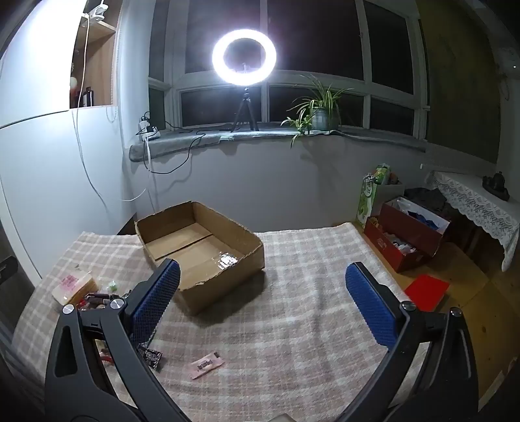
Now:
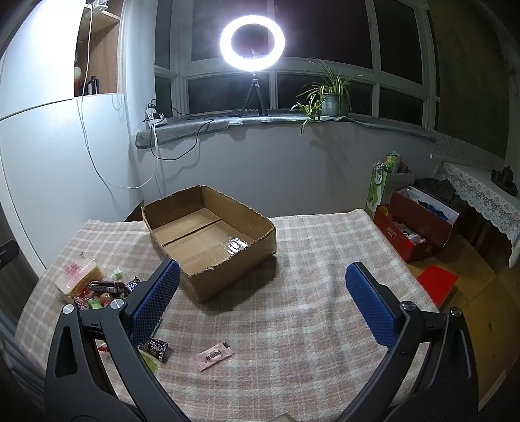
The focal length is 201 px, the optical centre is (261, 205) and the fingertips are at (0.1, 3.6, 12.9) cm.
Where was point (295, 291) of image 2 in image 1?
[283, 304]
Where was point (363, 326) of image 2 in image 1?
[349, 337]
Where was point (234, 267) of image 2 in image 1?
[224, 281]
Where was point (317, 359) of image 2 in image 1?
[303, 368]
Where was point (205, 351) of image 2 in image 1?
[197, 360]
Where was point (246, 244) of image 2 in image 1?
[235, 259]
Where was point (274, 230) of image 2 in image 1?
[262, 246]
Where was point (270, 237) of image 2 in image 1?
[258, 252]
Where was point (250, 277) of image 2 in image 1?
[239, 291]
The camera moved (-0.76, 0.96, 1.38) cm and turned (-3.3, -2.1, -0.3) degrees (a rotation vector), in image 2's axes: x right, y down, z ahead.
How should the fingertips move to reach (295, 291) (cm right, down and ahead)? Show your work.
Same point in image 1: (283, 304)
Lens distortion: small
Corrected for the turn = (283, 304) rotated by (3.3, 2.1, 0.3) degrees = (289, 291)
Disparity in x = 289 − 295 = -6 px, too small to triangulate
Depth ≈ 27.8 cm
Right of the camera ≈ 5.2 cm
Down from the camera ≈ 13.1 cm
Offset = (right, down, depth) − fingertips = (5.2, 13.1, 27.8) − (0.1, 3.6, 12.9) = (5.1, 9.5, 14.9) cm
Would the fingertips close on that exact spot? no
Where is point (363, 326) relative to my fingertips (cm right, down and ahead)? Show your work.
Same point in image 1: (349, 337)
Lens distortion: too large to triangulate
Depth ≈ 20.7 cm
Right of the camera ≈ 13.8 cm
Down from the camera ≈ 16.4 cm
Offset = (right, down, depth) − fingertips = (13.8, 16.4, 20.7) − (0.1, 3.6, 12.9) = (13.7, 12.8, 7.8) cm
Would the fingertips close on that exact spot? no
